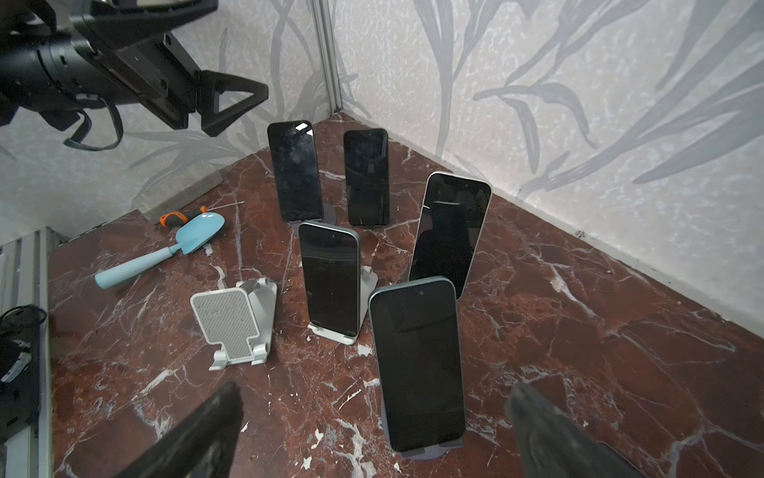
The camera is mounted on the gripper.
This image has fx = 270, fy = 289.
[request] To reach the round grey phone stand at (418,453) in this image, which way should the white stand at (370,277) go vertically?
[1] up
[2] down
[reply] [2]
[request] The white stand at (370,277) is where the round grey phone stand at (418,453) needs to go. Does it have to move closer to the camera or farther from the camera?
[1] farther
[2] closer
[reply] [1]
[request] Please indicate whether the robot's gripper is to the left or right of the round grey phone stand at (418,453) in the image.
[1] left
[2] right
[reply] [1]
